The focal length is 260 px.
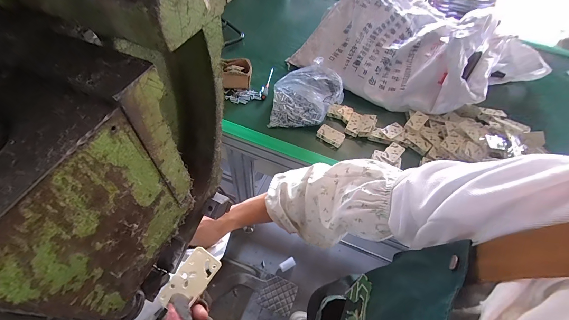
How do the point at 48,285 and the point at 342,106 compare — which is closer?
the point at 48,285

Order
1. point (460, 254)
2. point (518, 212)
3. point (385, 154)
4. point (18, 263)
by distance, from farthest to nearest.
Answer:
point (385, 154), point (460, 254), point (518, 212), point (18, 263)

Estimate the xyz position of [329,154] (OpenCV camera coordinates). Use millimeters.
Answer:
(150, -17, 857)

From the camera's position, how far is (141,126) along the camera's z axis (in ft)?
0.429

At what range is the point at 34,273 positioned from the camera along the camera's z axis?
3.98 inches

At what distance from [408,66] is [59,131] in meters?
1.021

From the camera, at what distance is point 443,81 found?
2.862 ft

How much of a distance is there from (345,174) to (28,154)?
0.328 meters

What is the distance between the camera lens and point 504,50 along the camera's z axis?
3.152 ft

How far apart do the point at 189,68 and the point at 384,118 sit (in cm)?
83.8

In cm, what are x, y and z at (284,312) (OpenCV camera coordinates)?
(0.1, 66.9, 113.0)

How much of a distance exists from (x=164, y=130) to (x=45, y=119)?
0.052m

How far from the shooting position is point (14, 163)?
93 mm

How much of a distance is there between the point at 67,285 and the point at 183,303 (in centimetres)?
22.5

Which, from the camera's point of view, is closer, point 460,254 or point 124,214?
point 124,214

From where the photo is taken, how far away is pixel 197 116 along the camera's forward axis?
0.715 ft

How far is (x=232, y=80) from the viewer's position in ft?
2.918

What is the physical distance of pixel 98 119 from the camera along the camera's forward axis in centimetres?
10.8

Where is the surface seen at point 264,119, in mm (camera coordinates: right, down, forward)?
(-64, -129, 821)

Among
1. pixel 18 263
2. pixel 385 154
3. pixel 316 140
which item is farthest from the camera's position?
pixel 316 140

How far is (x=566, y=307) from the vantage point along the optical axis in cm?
14.7

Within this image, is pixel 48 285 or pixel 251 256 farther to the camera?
pixel 251 256

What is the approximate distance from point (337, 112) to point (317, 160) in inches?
7.82
